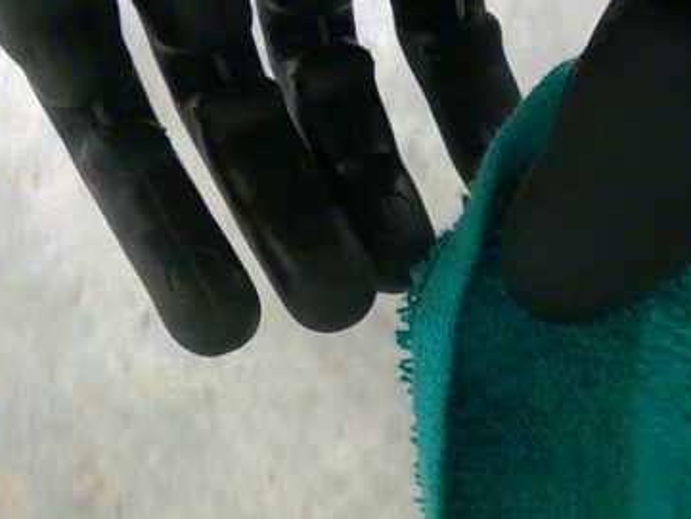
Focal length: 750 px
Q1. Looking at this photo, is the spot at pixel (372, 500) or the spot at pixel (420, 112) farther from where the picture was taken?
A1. The spot at pixel (420, 112).

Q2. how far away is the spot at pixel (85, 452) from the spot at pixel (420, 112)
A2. ~430 mm.

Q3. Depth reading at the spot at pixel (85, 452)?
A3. ~615 mm.

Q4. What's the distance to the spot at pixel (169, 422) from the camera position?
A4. ~629 mm.

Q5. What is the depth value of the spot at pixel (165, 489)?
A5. ~613 mm.

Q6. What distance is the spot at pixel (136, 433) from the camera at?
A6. ~624 mm.

